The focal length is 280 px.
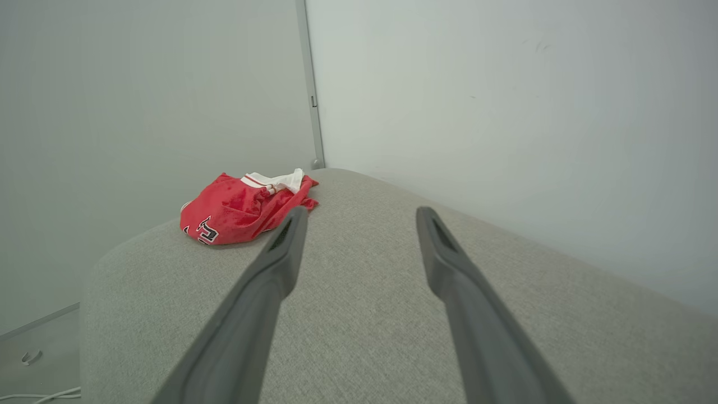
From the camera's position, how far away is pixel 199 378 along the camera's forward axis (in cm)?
5.1

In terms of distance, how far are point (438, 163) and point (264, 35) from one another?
0.590 meters

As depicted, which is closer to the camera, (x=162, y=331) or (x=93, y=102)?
(x=162, y=331)

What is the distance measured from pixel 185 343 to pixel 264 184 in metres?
0.243

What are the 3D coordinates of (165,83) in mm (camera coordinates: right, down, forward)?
(-456, -272, 633)

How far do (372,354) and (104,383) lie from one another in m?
0.257

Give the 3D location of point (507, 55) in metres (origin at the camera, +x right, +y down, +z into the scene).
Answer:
(0.267, -0.255, 0.479)

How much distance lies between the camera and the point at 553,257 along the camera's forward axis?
36.0cm

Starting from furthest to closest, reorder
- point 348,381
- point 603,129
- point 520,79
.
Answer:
point 520,79 > point 603,129 > point 348,381

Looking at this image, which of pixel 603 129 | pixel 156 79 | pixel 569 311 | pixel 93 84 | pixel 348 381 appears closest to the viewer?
pixel 348 381

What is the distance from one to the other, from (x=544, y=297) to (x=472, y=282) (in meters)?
0.287

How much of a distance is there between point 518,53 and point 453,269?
1.759 ft

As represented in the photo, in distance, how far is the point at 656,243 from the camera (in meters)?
0.400

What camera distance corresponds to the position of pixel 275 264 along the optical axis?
0.256 feet

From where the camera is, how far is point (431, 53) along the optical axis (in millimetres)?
583

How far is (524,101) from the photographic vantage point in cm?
48.2

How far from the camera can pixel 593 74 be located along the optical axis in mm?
400

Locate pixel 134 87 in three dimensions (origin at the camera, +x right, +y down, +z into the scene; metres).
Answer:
(-0.504, -0.249, 0.597)

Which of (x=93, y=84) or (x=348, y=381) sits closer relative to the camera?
(x=348, y=381)

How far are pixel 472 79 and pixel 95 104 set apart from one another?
791 mm

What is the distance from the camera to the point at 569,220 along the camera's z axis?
1.592 feet

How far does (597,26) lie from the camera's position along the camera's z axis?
0.378 m
